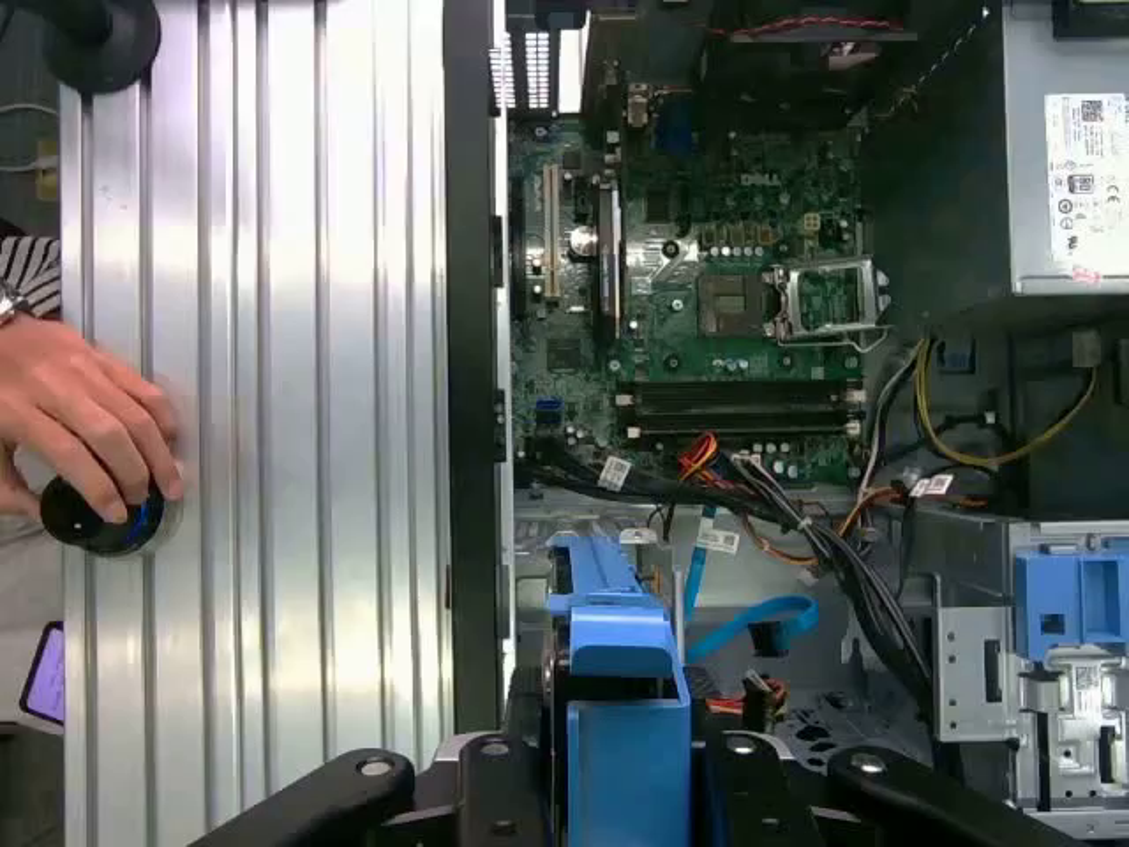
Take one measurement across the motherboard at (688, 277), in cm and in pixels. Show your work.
True span ≈ 21.4 cm
Endpoints: (669, 462), (703, 141)
Span in the image = √((703 - 669)² + (462 - 141)²) = 323 px
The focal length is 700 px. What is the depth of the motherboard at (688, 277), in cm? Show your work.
Depth = focal length × true span / span in the image = 700 × 21.4 / 323 = 46.4 cm
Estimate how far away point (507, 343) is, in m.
0.305
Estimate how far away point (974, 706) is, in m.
0.313
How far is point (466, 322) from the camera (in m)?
0.299
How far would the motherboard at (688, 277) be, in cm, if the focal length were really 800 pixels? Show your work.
Depth = focal length × true span / span in the image = 800 × 21.4 / 323 = 53.0 cm
